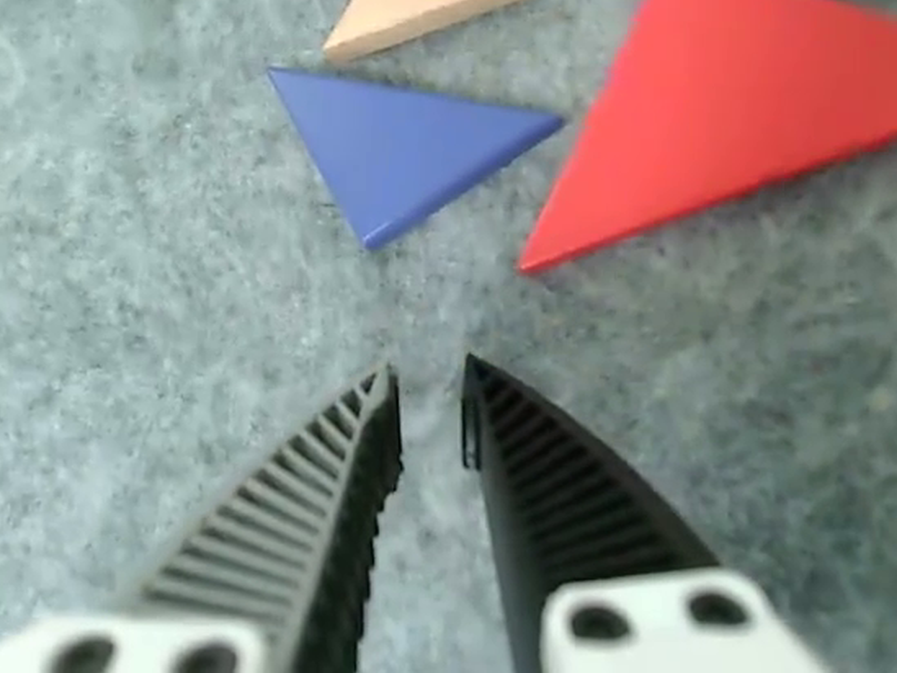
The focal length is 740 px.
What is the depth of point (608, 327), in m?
0.148
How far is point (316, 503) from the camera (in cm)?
9.4
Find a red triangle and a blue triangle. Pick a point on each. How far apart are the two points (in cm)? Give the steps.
Red triangle: pixel (749, 87), depth ≈ 13.7 cm
Blue triangle: pixel (397, 142), depth ≈ 15.8 cm
Gap across the image ≈ 6.7 cm
Depth gap = 15.8 - 13.7 = 2.1 cm
Distance = √(gap across the image² + depth gap²) = √(6.7² + 2.1²) = 7.0 cm
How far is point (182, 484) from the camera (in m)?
0.170
